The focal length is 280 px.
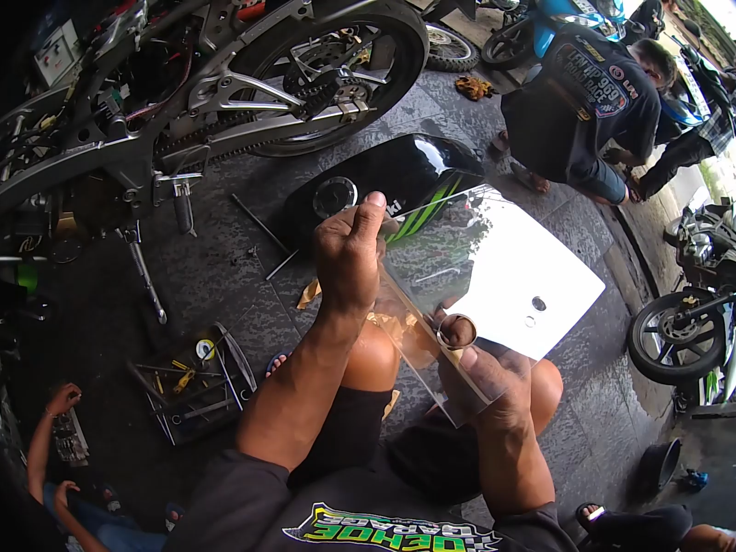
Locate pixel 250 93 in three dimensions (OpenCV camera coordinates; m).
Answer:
(-0.258, -0.379, 0.469)

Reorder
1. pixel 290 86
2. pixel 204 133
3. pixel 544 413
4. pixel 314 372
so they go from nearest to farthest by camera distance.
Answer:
pixel 314 372 → pixel 544 413 → pixel 204 133 → pixel 290 86

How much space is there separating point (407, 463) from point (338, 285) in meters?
0.363

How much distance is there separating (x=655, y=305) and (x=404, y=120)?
1418 millimetres

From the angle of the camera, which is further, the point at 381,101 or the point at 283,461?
the point at 381,101

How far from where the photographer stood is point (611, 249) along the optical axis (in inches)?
37.44

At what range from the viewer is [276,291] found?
73.6 cm

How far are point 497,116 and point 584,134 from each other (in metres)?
0.569

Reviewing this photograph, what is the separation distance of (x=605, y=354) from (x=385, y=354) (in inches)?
40.87

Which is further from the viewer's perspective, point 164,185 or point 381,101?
point 381,101

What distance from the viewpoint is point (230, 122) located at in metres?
0.450

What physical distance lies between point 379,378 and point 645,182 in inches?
82.44

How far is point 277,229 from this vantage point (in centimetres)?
77.7

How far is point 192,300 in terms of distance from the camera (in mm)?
693

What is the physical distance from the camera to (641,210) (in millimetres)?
1155

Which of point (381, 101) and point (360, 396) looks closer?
point (360, 396)

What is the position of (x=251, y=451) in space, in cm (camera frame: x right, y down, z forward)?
(-14.0, 20.0, 26.1)

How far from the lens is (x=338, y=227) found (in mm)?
264

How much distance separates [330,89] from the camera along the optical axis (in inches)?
15.91

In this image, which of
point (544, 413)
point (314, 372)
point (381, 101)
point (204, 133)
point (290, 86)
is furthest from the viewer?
point (381, 101)

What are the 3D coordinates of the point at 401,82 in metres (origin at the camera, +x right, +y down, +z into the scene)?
(0.082, -0.560, 0.677)

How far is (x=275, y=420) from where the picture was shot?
26.0cm

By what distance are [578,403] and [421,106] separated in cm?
129.5
